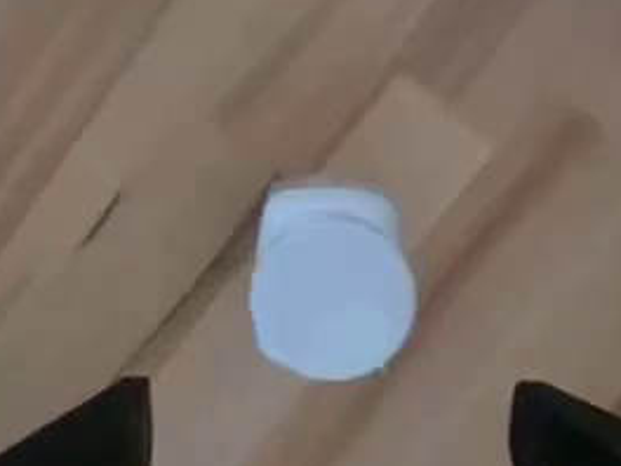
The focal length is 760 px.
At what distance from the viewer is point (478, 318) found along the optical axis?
271 millimetres

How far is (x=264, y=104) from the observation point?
258mm

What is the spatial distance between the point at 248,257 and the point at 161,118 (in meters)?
0.055

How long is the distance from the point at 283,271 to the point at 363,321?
0.074 feet

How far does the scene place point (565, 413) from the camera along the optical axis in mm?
93

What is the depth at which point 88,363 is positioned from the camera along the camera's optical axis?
26.7 cm

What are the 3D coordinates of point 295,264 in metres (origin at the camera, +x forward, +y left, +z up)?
(0.181, 0.004, -0.008)

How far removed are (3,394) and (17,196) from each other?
0.072 metres

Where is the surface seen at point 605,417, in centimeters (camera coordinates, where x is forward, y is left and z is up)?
(9.3, -3.6, -2.3)

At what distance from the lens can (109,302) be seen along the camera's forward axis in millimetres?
265

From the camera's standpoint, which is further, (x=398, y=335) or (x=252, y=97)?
(x=252, y=97)

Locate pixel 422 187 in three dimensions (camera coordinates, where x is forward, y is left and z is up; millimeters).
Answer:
(264, -38, 15)

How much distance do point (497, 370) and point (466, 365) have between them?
11 mm

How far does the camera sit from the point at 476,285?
26.9 centimetres

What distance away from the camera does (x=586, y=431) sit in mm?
87

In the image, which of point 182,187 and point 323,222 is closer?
point 323,222

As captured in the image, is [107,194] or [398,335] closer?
[398,335]

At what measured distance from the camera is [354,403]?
274 millimetres

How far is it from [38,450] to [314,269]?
0.358 feet

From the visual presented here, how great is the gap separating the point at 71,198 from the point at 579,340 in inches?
7.29

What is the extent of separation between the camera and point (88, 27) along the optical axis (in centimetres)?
25.2
